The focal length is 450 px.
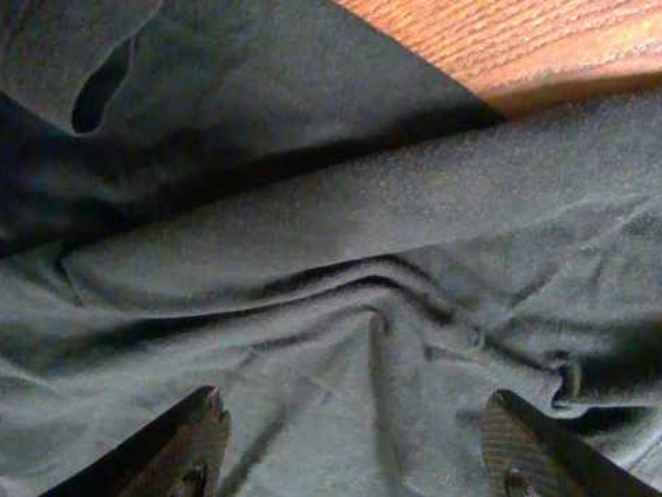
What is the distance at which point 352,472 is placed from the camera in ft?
0.655

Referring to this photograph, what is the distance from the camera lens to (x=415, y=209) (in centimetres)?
14.8

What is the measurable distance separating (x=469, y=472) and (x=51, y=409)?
0.194m

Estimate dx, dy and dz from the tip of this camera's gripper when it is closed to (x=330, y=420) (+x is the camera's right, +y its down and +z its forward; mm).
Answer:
(-5, 39, 98)

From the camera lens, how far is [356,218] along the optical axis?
0.497 feet

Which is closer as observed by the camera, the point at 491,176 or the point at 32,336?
the point at 491,176

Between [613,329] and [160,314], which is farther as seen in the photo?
[160,314]

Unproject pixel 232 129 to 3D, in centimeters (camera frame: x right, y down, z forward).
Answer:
(-3.4, -4.2, 15.9)

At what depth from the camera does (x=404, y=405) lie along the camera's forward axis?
0.604 ft

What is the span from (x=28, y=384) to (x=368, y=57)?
205 mm

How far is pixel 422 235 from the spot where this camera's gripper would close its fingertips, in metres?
0.075

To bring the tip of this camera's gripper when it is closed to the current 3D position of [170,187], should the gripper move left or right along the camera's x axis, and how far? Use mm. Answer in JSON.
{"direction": "left", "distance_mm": 64}

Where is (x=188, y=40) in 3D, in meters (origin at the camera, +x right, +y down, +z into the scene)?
(-0.047, -0.069, 0.151)

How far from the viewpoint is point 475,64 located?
140 mm

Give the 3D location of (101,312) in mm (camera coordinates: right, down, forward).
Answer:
(-92, 26, 185)

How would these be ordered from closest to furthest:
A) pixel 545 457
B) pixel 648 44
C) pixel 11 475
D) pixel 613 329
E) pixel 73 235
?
pixel 545 457 → pixel 648 44 → pixel 613 329 → pixel 73 235 → pixel 11 475

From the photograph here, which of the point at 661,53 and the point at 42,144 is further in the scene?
the point at 42,144

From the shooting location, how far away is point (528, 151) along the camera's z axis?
13.8 centimetres

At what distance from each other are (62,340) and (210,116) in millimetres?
121

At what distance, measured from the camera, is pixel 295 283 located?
0.169 metres

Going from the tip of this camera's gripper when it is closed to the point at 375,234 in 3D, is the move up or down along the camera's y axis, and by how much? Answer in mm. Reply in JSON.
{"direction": "up", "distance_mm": 39}

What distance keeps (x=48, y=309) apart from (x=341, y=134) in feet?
0.470

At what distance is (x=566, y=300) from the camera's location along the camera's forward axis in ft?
0.521

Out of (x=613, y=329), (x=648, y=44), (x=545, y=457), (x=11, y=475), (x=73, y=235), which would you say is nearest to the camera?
(x=545, y=457)

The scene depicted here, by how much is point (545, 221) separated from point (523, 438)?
9.5 centimetres

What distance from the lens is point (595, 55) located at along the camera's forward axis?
5.25 inches

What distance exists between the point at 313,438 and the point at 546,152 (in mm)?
148
